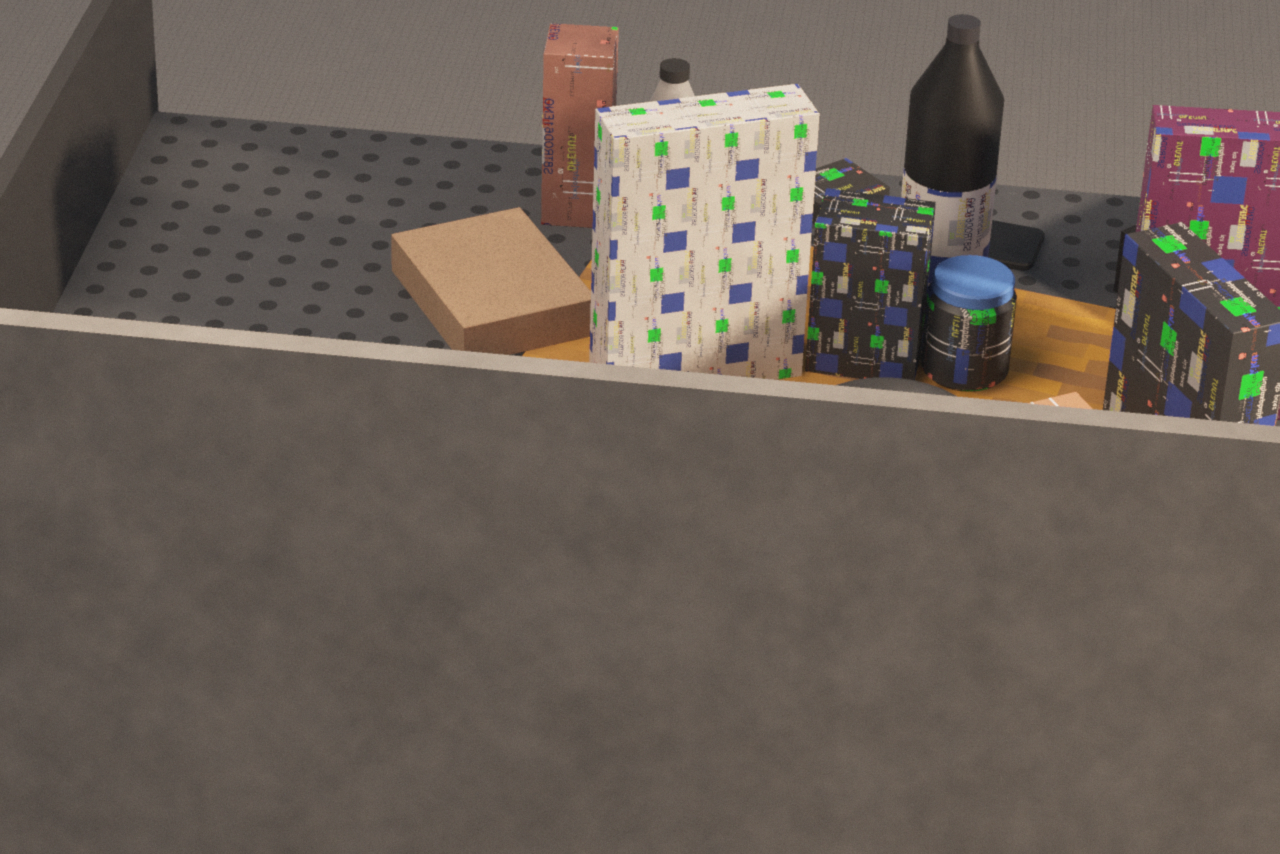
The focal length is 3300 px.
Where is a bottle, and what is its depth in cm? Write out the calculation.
Pixel: (955, 143)
Edges: (940, 262), (965, 14)
Apparent size = √((965 - 940)² + (262 - 14)²) = 249 px
Actual size ≈ 24.2 cm
Depth = focal length × actual size / apparent size = 3300 × 24.2 / 249 = 320.7 cm
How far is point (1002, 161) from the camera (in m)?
4.73
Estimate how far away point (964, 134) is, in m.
3.05
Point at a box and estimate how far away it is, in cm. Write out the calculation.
Pixel: (492, 284)
Edges: (415, 301), (571, 269)
Apparent size = √((571 - 415)² + (301 - 269)²) = 159 px
Actual size ≈ 15.3 cm
Depth = focal length × actual size / apparent size = 3300 × 15.3 / 159 = 317.5 cm
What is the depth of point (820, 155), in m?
4.73
